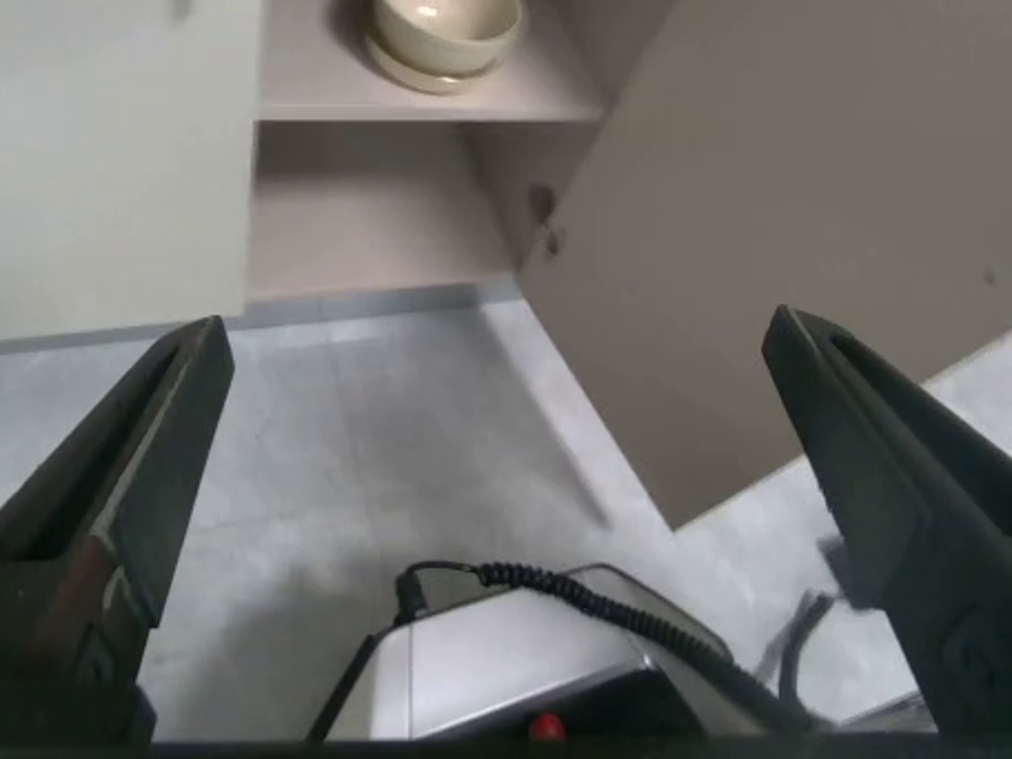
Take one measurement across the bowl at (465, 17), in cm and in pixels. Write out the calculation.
True span ≈ 14.2 cm
Opposite edges: (376, 17), (524, 17)
Span in the image = 524 - 376 = 148 px
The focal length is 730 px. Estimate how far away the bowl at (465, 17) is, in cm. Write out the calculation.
Distance from the camera = focal length × true span / span in the image = 730 × 14.2 / 148 = 70.0 cm
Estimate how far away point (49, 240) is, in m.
0.68
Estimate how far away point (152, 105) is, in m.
0.58
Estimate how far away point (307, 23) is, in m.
0.73
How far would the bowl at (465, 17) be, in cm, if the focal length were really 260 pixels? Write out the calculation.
Distance from the camera = focal length × true span / span in the image = 260 × 14.2 / 148 = 24.9 cm
